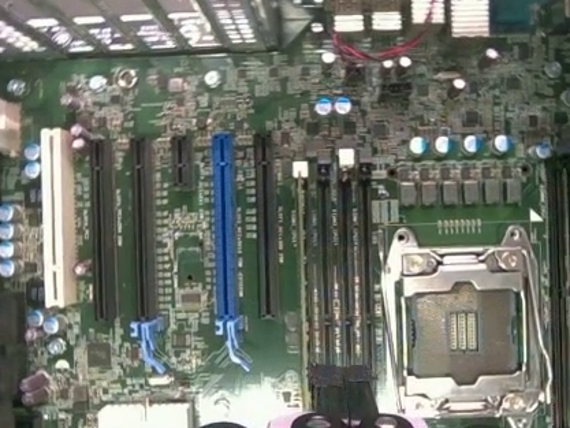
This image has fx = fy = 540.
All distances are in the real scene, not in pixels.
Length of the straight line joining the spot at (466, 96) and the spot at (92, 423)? 25.1 cm
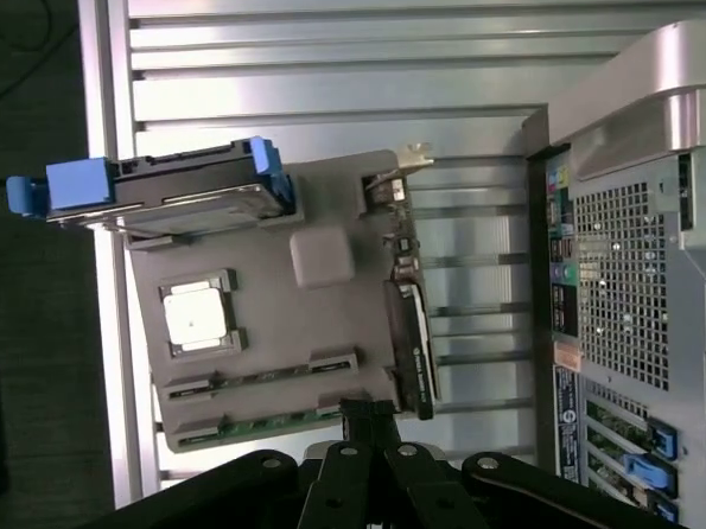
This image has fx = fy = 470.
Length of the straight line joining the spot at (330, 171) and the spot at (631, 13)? 27.6 cm
